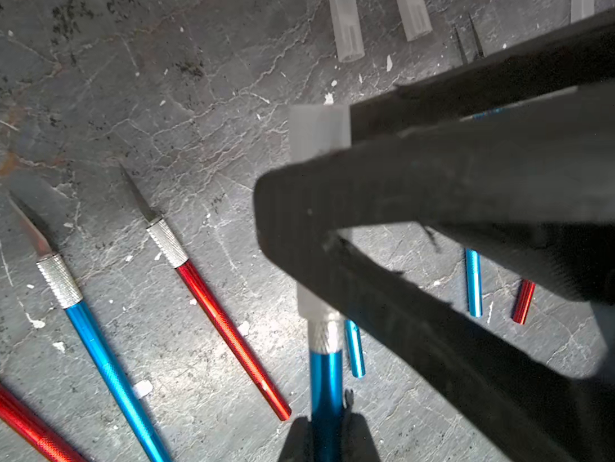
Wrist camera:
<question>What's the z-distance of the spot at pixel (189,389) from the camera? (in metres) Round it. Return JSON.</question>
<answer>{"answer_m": 0.18}</answer>
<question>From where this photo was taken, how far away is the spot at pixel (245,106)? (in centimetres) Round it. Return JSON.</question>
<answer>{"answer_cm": 17}</answer>
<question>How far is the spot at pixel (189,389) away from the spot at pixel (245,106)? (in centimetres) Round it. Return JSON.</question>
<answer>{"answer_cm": 13}</answer>
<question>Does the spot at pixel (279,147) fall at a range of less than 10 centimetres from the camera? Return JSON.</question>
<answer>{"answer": false}</answer>
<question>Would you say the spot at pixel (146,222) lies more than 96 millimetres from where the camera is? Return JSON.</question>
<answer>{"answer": true}</answer>
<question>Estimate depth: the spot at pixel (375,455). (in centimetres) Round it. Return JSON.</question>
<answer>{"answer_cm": 8}</answer>
